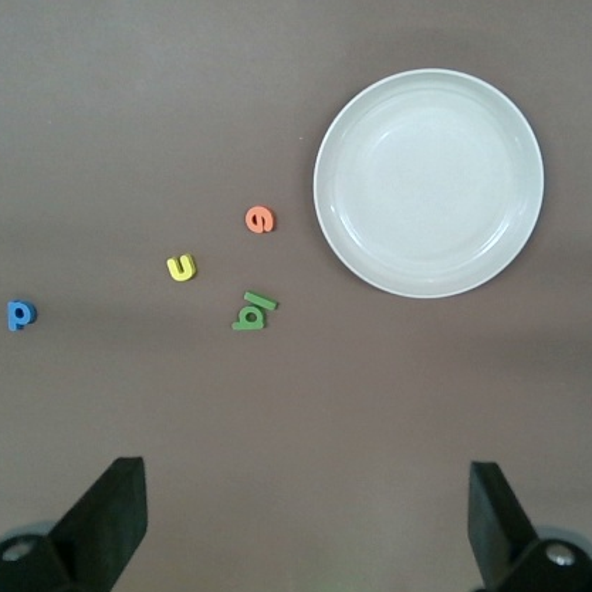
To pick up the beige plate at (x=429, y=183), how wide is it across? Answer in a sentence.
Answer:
The span of the beige plate at (x=429, y=183) from edge to edge is 19.9 centimeters.
